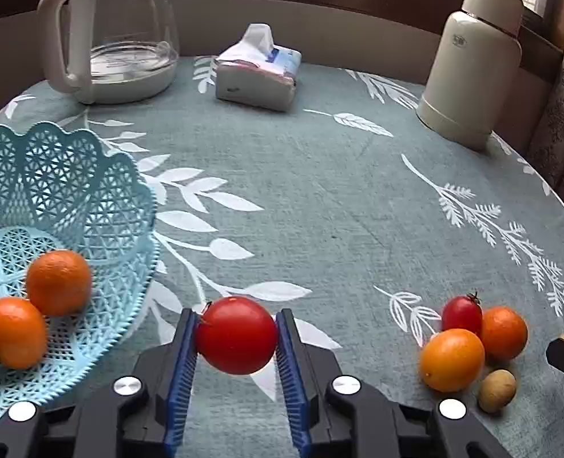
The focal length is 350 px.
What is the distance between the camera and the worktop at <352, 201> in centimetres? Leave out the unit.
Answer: 30.2
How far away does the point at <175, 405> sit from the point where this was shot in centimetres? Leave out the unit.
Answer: 7.2
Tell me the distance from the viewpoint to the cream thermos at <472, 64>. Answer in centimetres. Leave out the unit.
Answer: 39.1
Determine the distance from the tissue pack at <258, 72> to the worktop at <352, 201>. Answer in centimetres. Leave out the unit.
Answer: 19.8
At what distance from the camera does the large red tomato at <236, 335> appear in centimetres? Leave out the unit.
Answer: 11.1
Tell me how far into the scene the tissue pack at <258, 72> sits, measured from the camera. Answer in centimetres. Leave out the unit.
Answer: 38.4
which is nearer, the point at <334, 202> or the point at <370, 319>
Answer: point at <370, 319>
